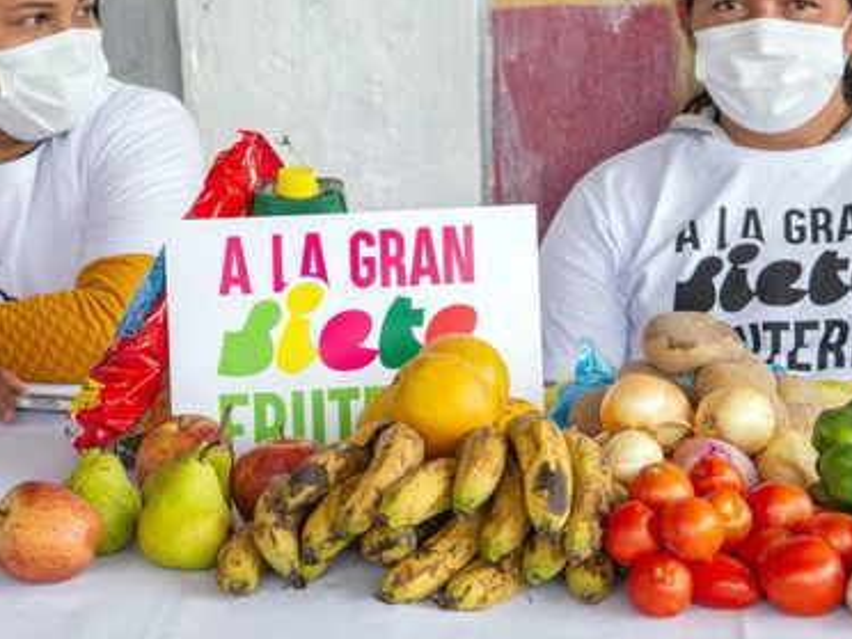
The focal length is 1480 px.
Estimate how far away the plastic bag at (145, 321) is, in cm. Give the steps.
Opposite edges: (259, 132), (88, 448)
Actual size ≈ 40.0 cm
Size in pixels = √((259 − 88)² + (448 − 132)²) = 359 px
Distance = focal length × actual size / size in pixels = 1480 × 40.0 / 359 = 164.9 cm
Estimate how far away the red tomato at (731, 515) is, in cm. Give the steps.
Opposite edges: (715, 490), (738, 545)
Actual size ≈ 5.0 cm
Size in pixels = √((738 − 715)² + (545 − 490)²) = 60 px
Distance = focal length × actual size / size in pixels = 1480 × 5.0 / 60 = 123.3 cm
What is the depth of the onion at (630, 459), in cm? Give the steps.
Opposite edges: (608, 467), (655, 438)
Actual size ≈ 5.0 cm
Size in pixels = √((655 − 608)² + (467 − 438)²) = 55 px
Distance = focal length × actual size / size in pixels = 1480 × 5.0 / 55 = 134.5 cm
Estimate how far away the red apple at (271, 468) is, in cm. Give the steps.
Opposite edges: (237, 511), (308, 441)
Actual size ≈ 9.4 cm
Size in pixels = √((308 − 237)² + (511 − 441)²) = 100 px
Distance = focal length × actual size / size in pixels = 1480 × 9.4 / 100 = 139.1 cm
